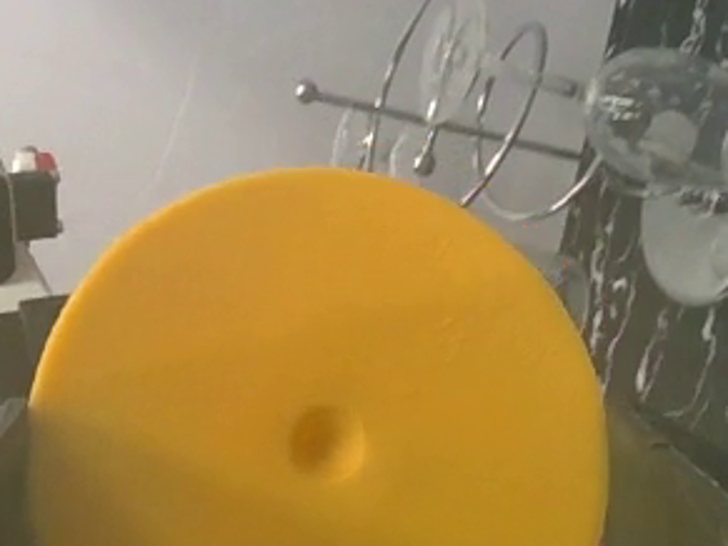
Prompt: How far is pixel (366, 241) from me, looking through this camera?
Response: About 0.137 m.

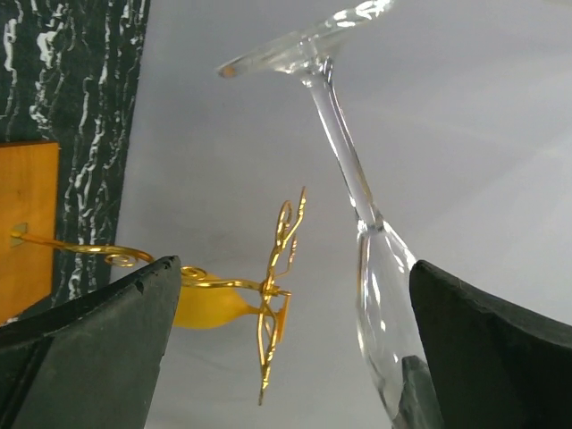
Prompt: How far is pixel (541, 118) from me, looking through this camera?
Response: About 0.660 m.

